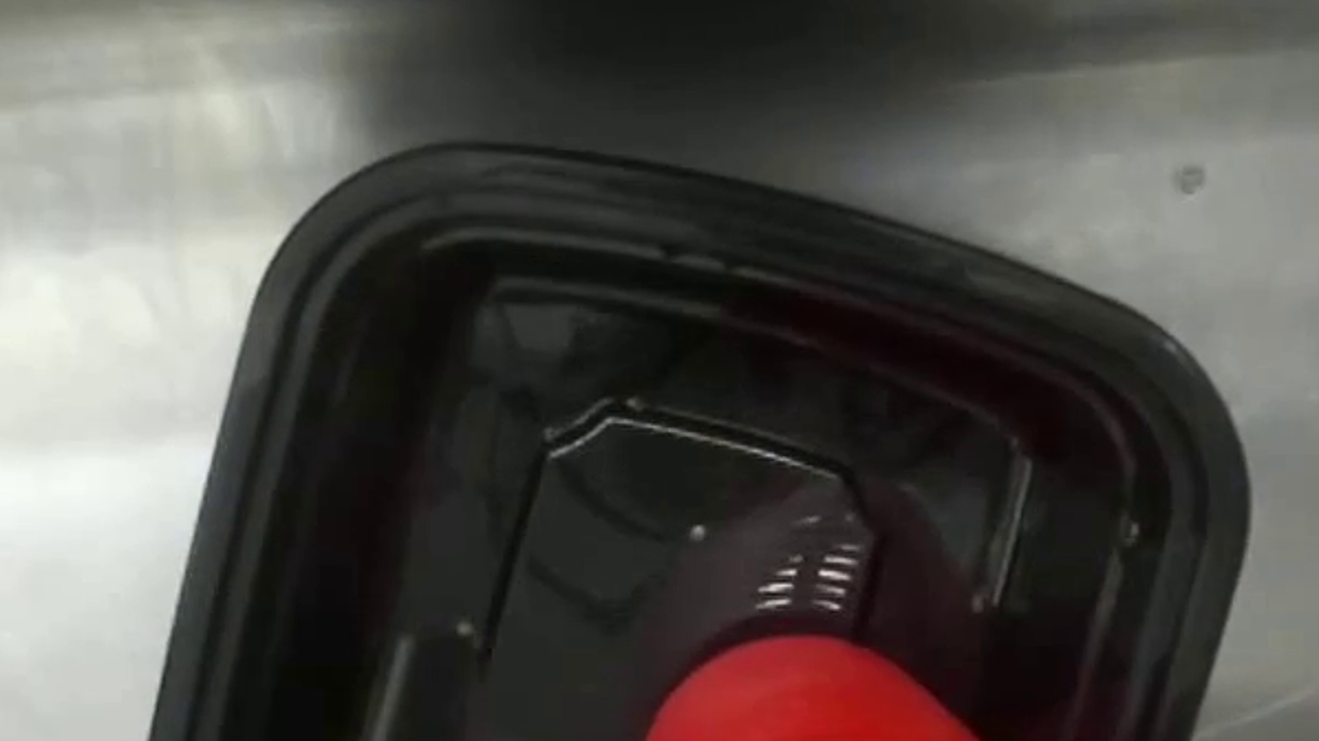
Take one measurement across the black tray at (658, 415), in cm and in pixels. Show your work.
Real span ≈ 16.1 cm
Edges: (202, 512), (1234, 579)
Apparent span = √((1234 - 202)² + (579 - 512)²) = 1034 px
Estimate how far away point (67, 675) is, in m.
0.311
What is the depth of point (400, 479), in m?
0.289
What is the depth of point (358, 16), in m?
0.276
